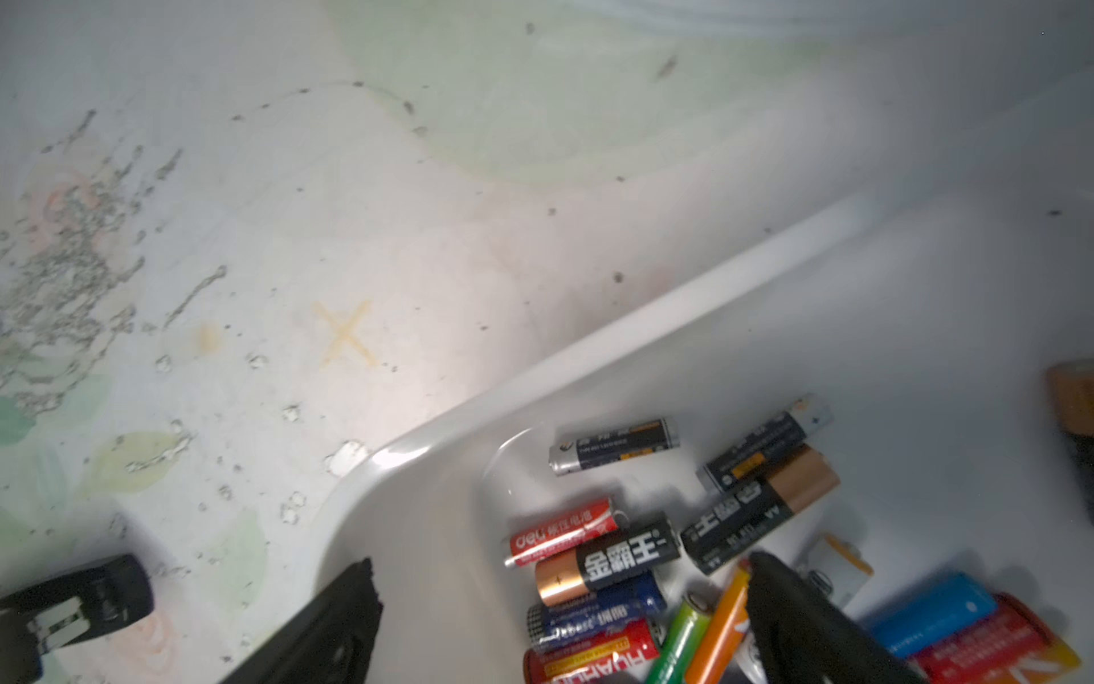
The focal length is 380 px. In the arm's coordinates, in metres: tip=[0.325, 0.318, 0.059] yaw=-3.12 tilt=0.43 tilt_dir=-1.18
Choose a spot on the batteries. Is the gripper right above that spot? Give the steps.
Batteries: pixel (604, 562)
Where the gripper would land: (572, 494)
Error right in the picture: about 0.013 m
Error up in the picture: about -0.017 m
Picture right, in the arm's axes = (cos(yaw), sin(yaw)) = (cos(-3.12), sin(-3.12)) = (-1.000, -0.022)
Picture up, in the arm's axes = (-sin(yaw), cos(yaw)) = (0.022, -1.000)
Move = error right * picture right + error up * picture up = 0.013 * (-1.000, -0.022) + (-0.017) * (0.022, -1.000) = (-0.013, 0.017) m
Goal = tip + move = (0.325, 0.318) + (-0.013, 0.017) = (0.312, 0.335) m
Distance to move = sqrt((-0.013)^2 + 0.017^2) = 0.021 m
Lined up (within 0.02 m)? 0.021 >= 0.02, so no
